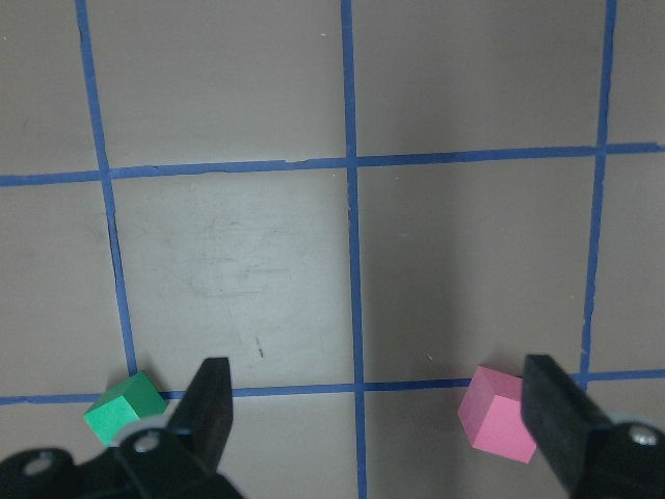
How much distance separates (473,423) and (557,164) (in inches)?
10.50

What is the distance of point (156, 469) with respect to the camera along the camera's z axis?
0.296 ft

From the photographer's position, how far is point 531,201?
477 millimetres

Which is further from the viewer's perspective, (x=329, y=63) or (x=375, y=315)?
(x=375, y=315)

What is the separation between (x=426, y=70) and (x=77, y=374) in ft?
1.556

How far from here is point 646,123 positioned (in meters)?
0.461

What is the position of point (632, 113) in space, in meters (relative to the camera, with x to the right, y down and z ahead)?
(0.276, -0.127, 0.459)

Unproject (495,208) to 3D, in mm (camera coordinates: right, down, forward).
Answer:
(152, -39, 479)

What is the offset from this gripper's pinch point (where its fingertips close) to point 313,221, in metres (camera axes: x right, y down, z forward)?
(-0.039, -0.064, 0.322)

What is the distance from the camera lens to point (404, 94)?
1.492 feet

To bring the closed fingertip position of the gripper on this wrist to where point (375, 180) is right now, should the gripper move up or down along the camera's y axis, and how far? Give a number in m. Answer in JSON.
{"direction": "up", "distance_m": 0.104}

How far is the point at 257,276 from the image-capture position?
49.4 cm

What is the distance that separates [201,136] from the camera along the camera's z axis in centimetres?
46.3

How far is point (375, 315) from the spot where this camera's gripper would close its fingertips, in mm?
347

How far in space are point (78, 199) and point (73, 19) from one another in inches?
6.48

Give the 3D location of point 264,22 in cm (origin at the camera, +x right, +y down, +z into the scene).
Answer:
(-7.0, -20.4, 44.1)

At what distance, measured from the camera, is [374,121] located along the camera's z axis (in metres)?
0.460

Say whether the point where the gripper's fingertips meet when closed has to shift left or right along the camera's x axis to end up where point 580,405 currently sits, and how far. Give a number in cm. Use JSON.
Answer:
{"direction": "right", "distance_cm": 4.4}

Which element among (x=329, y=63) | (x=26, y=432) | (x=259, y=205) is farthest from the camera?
(x=26, y=432)

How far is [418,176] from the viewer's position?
1.548ft

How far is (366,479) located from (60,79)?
51.7 centimetres

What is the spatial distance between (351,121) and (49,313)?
36.7 cm

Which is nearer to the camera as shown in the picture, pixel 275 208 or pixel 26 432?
pixel 275 208

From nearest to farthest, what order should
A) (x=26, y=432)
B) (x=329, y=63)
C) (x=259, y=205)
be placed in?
(x=329, y=63)
(x=259, y=205)
(x=26, y=432)

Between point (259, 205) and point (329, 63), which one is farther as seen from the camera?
point (259, 205)

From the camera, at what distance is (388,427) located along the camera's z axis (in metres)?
0.532

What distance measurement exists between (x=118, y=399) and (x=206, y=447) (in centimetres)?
40.9
